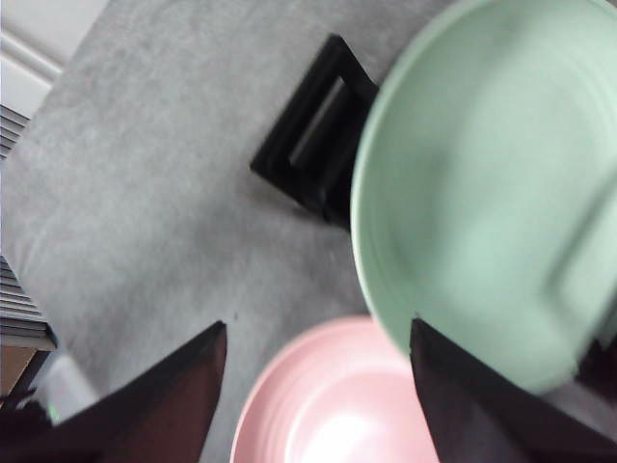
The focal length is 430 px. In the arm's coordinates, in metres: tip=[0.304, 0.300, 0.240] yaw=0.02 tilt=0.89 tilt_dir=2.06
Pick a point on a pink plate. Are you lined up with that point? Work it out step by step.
Pink plate: at (333, 400)
Spot straight below the gripper: (466, 380)
Offset right in the picture ≈ -0.097 m
Offset up in the picture ≈ -0.013 m
Picture right, in the arm's axes = (cos(yaw), sin(yaw)) = (cos(0.02), sin(0.02)) = (1.000, 0.020)
Picture up, in the arm's axes = (-sin(yaw), cos(yaw)) = (-0.020, 1.000)
Move = offset right × picture right + offset up × picture up = -0.097 × (1.000, 0.020) + (-0.013) × (-0.020, 1.000) = (-0.097, -0.015) m
New position = tip + move = (0.304, 0.300) + (-0.097, -0.015) = (0.207, 0.285) m
Distance to move = √((-0.097)² + (-0.015)²) = 0.098 m
Lined up (within 0.02 m)? 0.098 ≥ 0.02, so no
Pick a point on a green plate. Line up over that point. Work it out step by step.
Green plate: at (485, 188)
Spot straight below the gripper: (466, 380)
Offset right in the picture ≈ 0.038 m
Offset up in the picture ≈ 0.092 m
Picture right, in the arm's axes = (cos(yaw), sin(yaw)) = (cos(0.02), sin(0.02)) = (1.000, 0.020)
Picture up, in the arm's axes = (-sin(yaw), cos(yaw)) = (-0.020, 1.000)
Move = offset right × picture right + offset up × picture up = 0.038 × (1.000, 0.020) + 0.092 × (-0.020, 1.000) = (0.036, 0.093) m
New position = tip + move = (0.304, 0.300) + (0.036, 0.093) = (0.340, 0.393) m
Distance to move = √(0.036² + 0.093²) = 0.100 m
Already lined up (within 0.02 m)? 0.100 ≥ 0.02, so no
